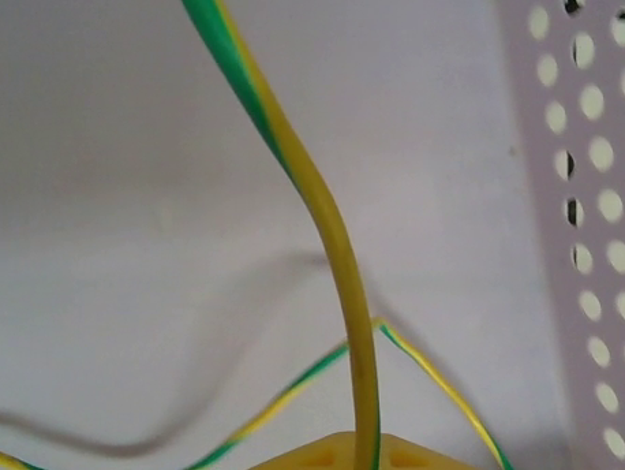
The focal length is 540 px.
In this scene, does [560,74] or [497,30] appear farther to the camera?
[497,30]

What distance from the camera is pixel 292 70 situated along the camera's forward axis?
166mm

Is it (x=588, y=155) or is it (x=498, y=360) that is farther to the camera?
(x=498, y=360)

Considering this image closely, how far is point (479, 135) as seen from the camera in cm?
17.5

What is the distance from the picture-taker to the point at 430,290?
0.169m

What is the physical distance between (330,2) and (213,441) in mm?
136

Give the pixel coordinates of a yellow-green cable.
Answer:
(332, 226)

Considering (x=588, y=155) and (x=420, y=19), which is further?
(x=420, y=19)

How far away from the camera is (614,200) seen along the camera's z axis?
14.4cm

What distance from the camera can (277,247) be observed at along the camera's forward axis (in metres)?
0.162

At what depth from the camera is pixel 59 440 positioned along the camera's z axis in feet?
0.485

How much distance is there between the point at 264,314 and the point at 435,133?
0.259 ft

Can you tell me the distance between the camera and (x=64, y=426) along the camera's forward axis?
149mm

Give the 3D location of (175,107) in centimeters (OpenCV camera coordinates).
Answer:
(-3.9, -3.6, 15.9)

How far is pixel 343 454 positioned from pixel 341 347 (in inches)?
3.29

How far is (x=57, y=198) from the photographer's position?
0.152 meters

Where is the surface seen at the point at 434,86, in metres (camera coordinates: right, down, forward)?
(0.039, -0.047, 0.173)
